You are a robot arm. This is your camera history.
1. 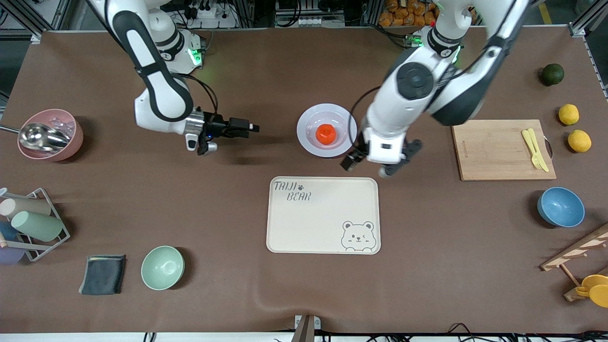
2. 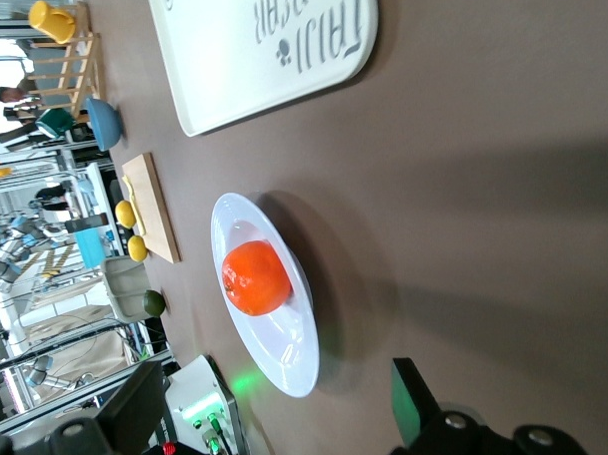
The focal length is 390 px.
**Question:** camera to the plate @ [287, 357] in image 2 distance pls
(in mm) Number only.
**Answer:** 409

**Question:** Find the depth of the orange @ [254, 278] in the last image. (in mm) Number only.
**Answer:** 361

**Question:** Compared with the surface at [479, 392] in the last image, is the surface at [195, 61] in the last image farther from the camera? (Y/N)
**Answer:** Y

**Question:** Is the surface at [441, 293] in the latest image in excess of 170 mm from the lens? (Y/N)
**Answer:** Y

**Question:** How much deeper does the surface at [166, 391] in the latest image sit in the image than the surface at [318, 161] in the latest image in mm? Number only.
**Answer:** 485

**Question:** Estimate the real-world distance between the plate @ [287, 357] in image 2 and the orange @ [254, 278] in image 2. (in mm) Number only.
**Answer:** 106

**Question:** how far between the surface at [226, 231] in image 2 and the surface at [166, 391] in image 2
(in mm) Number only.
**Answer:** 518

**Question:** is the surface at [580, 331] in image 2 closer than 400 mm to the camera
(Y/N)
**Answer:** Y

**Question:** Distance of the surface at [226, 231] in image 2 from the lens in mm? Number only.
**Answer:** 441

